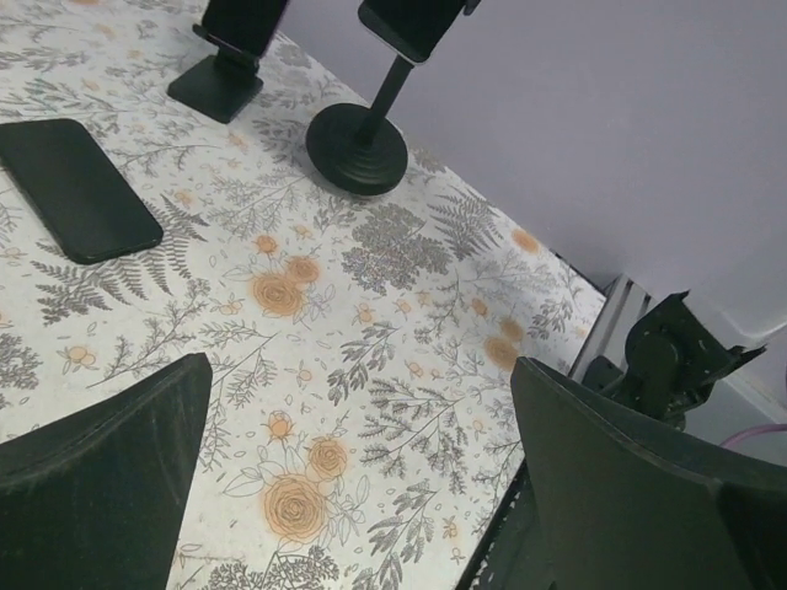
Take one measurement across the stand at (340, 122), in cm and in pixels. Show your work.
Physical size ≈ 8.9 cm
Endpoints: (312, 121), (393, 126)
Size in the image = √((393 - 312)² + (126 - 121)²) = 81 px
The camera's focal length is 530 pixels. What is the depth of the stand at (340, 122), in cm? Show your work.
Distance from the camera = focal length · physical size / size in the image = 530 · 8.9 / 81 = 58.2 cm
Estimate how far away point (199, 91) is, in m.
0.558
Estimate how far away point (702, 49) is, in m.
0.586
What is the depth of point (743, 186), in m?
0.620
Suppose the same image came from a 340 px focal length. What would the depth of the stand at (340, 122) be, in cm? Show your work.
Distance from the camera = focal length · physical size / size in the image = 340 · 8.9 / 81 = 37.4 cm
